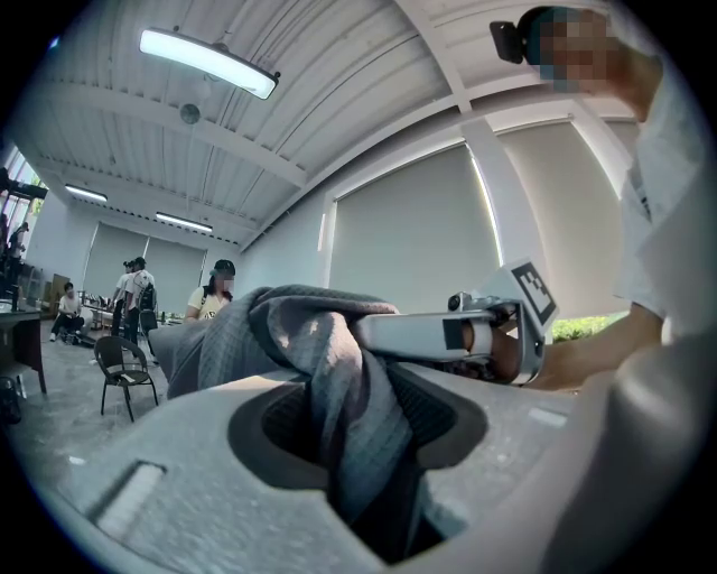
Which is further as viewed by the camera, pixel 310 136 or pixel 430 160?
pixel 310 136

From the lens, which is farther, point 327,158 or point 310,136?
point 327,158

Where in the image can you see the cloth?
[337,370]

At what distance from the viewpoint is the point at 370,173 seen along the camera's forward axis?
158.6cm

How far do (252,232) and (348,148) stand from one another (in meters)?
2.980

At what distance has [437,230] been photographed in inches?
44.41

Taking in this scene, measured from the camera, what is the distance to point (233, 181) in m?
1.981

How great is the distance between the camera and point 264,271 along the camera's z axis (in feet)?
9.354

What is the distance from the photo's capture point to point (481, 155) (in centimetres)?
81.6

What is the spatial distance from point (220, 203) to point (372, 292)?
10.722 ft

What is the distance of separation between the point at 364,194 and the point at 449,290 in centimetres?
133.2

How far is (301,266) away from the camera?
1966 millimetres

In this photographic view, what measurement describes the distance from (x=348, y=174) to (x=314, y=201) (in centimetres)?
63.9

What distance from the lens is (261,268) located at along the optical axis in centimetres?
302.5

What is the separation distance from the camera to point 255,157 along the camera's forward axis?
4.831 ft

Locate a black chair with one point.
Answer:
[122, 370]

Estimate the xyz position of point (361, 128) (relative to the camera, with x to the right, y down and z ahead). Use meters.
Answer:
(0.040, -1.515, 1.341)

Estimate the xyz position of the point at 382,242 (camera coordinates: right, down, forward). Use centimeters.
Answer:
(22.0, -32.9, 143.7)

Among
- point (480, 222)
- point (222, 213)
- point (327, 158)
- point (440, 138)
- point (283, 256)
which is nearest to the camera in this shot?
point (480, 222)
